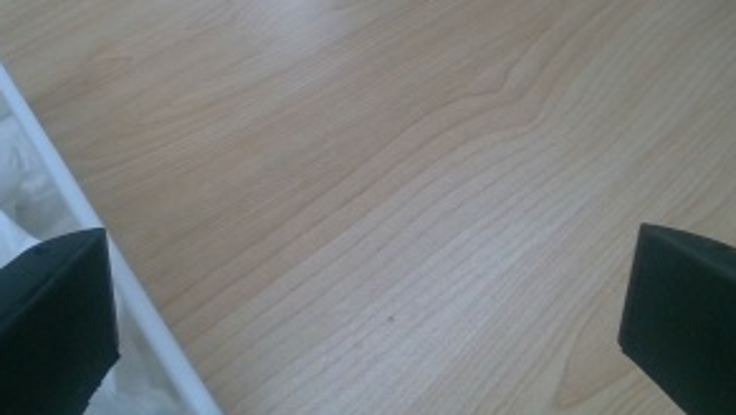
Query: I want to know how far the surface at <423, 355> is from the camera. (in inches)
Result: 9 inches.
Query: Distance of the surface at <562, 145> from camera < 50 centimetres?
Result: Yep.
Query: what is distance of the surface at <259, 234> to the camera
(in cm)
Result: 25 centimetres.
